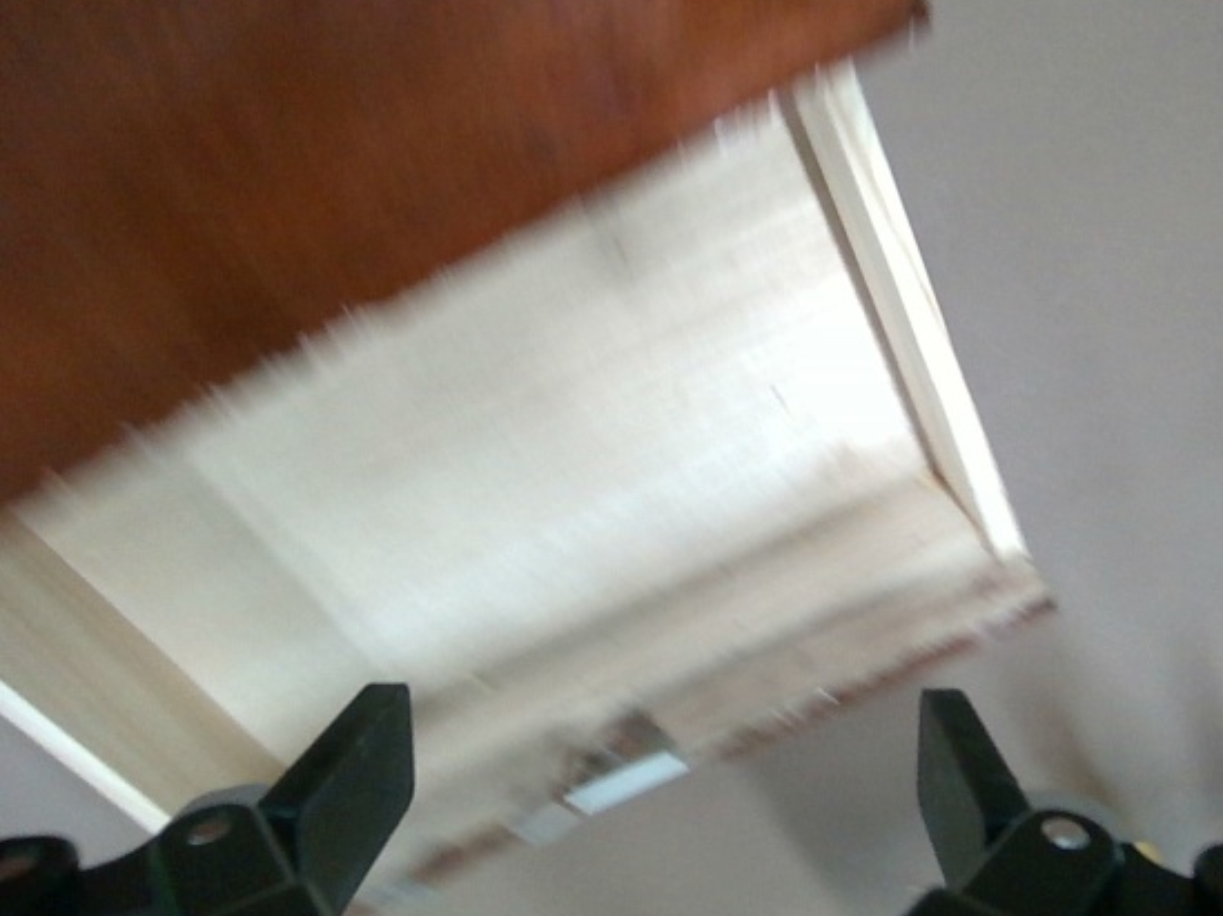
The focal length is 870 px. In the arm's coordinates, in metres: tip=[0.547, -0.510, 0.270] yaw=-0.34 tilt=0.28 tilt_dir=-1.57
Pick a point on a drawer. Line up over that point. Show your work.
Drawer: pixel (600, 462)
Spot straight below the gripper: (645, 386)
Gap right in the picture ≈ -0.020 m
Gap up in the picture ≈ -0.033 m
Picture right, in the arm's axes = (cos(yaw), sin(yaw)) = (cos(-0.34), sin(-0.34)) = (0.943, -0.333)
Picture up, in the arm's axes = (-sin(yaw), cos(yaw)) = (0.333, 0.943)
Move = gap right × picture right + gap up × picture up = -0.020 × (0.943, -0.333) + (-0.033) × (0.333, 0.943) = (-0.030, -0.024) m
Target = tip + move = (0.547, -0.510) + (-0.030, -0.024) = (0.517, -0.534) m
Distance to move = √((-0.030)² + (-0.024)²) = 0.038 m
Already lined up (within 0.02 m)? 0.038 ≥ 0.02, so no
